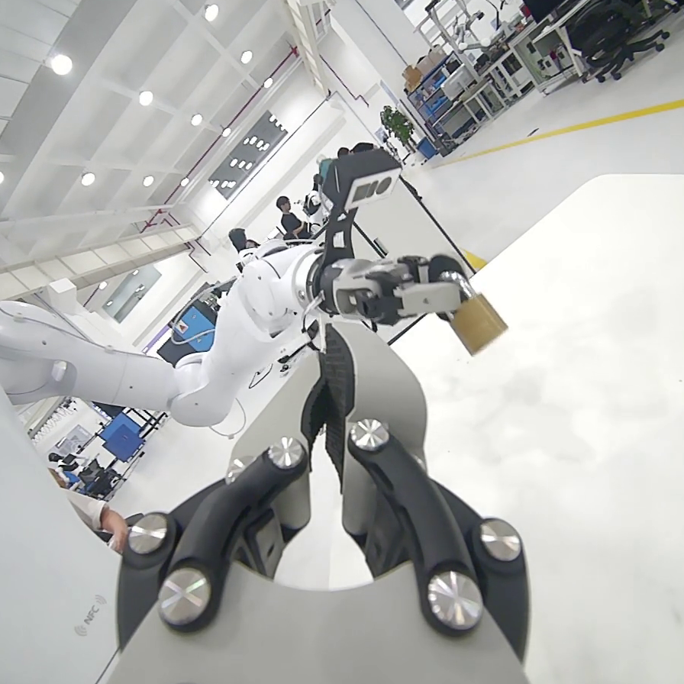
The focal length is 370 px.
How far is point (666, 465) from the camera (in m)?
0.229
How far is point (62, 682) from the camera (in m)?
0.290
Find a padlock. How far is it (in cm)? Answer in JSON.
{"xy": [475, 321], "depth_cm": 27.0}
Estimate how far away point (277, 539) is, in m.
0.084
